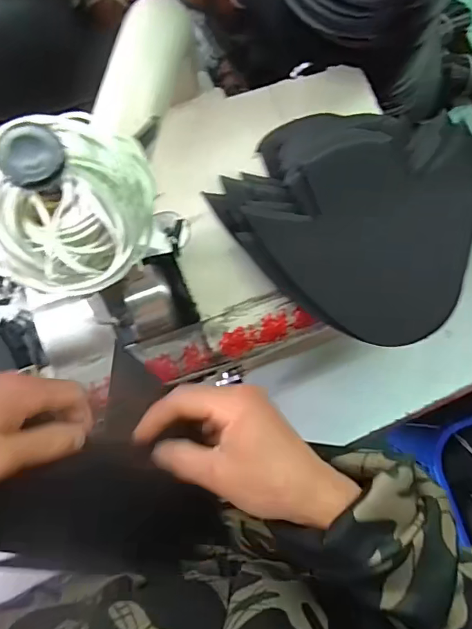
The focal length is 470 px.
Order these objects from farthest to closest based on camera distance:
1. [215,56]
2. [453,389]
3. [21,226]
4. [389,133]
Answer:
[453,389], [215,56], [389,133], [21,226]

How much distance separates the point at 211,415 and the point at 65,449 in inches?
3.54

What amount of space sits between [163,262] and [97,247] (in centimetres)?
19.6

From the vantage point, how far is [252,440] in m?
0.29

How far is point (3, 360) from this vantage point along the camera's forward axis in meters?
0.44

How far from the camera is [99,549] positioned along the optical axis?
43.1 centimetres

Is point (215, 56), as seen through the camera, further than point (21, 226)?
Yes

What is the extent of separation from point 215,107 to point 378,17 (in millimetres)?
143

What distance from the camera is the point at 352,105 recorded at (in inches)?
16.49

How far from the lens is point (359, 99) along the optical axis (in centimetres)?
42.1

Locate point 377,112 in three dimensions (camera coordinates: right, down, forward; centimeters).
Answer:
(12.8, -18.3, 42.1)

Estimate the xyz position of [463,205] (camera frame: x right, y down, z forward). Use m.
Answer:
(0.189, -0.091, 0.390)

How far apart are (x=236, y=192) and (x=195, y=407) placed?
185 millimetres

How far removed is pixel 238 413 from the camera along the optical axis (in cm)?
29.2

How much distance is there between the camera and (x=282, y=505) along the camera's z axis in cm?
28.4

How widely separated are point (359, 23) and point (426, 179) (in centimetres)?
13.3

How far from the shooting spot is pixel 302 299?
381 mm

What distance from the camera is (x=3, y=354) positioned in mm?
437

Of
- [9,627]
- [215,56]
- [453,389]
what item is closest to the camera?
[9,627]

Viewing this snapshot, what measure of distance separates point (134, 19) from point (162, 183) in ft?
0.41

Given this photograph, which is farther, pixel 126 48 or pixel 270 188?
pixel 270 188

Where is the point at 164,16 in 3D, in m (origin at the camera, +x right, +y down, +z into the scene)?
(-0.045, -0.188, 0.294)

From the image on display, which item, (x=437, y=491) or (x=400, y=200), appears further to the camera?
(x=400, y=200)
